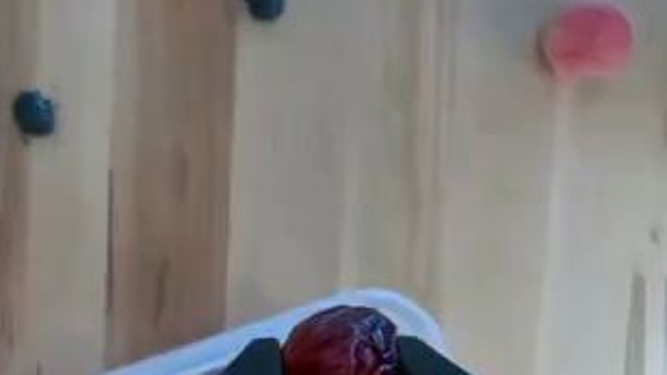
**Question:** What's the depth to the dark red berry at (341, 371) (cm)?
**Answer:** 9.4 centimetres.

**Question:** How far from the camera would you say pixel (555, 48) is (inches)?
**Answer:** It's 11.5 inches away.

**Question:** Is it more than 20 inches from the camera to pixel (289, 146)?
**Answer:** No

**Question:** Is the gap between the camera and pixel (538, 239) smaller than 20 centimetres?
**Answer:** No

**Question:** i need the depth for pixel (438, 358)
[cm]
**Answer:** It's roughly 9.6 centimetres from the lens.

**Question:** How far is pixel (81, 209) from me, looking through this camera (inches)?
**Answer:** The camera is 9.6 inches from pixel (81, 209).

